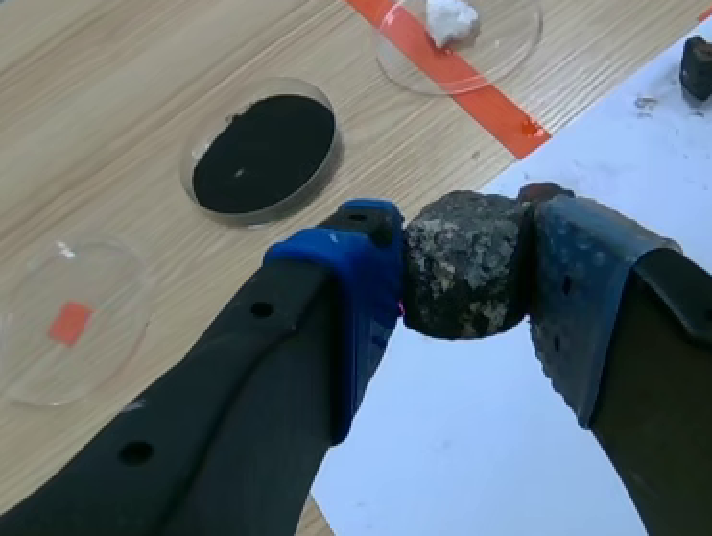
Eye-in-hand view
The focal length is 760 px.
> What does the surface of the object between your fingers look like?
It is rough and dark grey, with lighter, patchy mottling.
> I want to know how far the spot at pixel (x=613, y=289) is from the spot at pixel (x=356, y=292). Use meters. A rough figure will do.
0.04 m.
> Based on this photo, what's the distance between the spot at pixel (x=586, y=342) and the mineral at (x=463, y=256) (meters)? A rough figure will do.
0.03 m.
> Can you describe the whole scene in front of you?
I'm looking down at a light wood-grain tabletop partly covered by a white sheet, with a strip of orange-red tape on the wood. Three round clear dishes sit on the table: one holds a black material, one has a white lump, and one shows a small orange-red square. My two fingers, one with a bright blue cover and one with a greyish-blue cover, are gripping a dark, rough lump.
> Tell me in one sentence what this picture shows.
My gripper is holding a dark, rough, rock-like lump above a white sheet on a wooden-looking table, with round clear dishes nearby.
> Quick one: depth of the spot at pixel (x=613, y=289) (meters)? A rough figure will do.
0.11 m.
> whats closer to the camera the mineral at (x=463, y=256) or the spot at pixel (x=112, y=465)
The spot at pixel (x=112, y=465).
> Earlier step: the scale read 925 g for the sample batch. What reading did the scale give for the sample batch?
925 g
